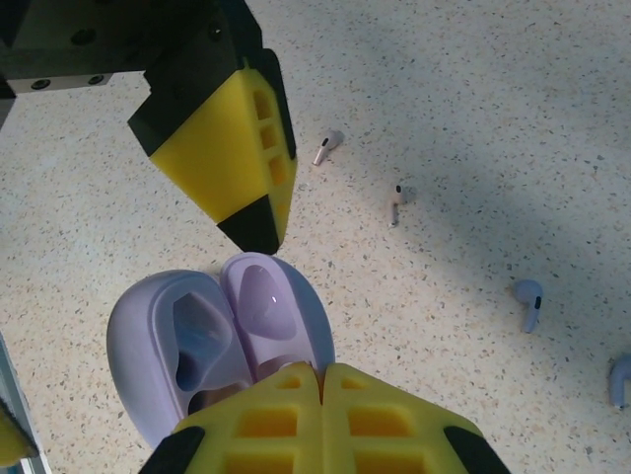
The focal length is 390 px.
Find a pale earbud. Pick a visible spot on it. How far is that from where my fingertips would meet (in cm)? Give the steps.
Where the fingertips would meet: pixel (322, 384), depth ≈ 9.3 cm
Pale earbud: pixel (528, 291), depth ≈ 23.9 cm
Ahead = object depth - fingertip depth = 23.9 - 9.3 = 14.6 cm
Right of the fingertips ≈ 13.1 cm
Down from the fingertips ≈ -0.3 cm
Distance = √(ahead² + right² + down²) = √(14.6² + 13.1² + (-0.3)²) = 19.6 cm
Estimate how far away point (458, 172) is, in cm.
29.4
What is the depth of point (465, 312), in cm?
25.6
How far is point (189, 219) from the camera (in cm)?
33.6
